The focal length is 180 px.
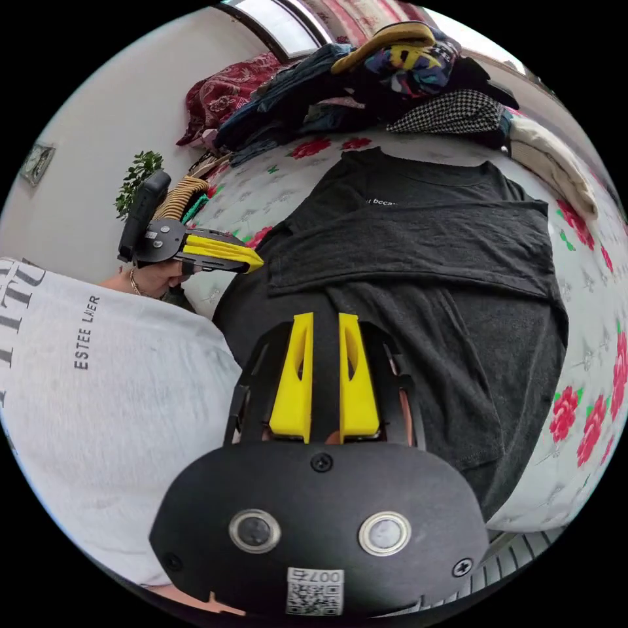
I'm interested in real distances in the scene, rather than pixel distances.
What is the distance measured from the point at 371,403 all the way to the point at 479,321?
0.230 metres

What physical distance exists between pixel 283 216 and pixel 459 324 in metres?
0.419

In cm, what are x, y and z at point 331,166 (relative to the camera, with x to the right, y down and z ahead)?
(4.4, -41.5, 39.8)

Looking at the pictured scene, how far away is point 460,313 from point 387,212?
20.2cm

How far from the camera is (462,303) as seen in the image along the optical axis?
0.198 metres

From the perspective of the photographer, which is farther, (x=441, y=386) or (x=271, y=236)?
(x=271, y=236)

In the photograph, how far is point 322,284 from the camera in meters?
0.279

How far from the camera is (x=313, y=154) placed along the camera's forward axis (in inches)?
17.97

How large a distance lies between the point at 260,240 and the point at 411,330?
0.379 meters

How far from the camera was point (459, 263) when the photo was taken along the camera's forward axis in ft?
0.687

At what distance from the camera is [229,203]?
1.844 feet

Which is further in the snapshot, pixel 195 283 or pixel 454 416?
pixel 195 283

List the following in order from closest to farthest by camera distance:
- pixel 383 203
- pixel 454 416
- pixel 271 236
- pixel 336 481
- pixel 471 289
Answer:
pixel 336 481, pixel 454 416, pixel 471 289, pixel 383 203, pixel 271 236

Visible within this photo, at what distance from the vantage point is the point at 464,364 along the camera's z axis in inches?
6.97

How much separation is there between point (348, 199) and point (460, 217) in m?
0.207

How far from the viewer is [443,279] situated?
210 mm

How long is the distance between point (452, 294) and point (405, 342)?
97mm

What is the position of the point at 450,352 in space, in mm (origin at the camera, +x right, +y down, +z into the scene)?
(167, 42, 189)

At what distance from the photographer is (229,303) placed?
36.1cm

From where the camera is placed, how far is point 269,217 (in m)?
0.422

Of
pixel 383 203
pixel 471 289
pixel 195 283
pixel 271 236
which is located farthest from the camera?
pixel 195 283

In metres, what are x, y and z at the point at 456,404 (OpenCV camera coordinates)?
(0.166, 0.100, 0.164)
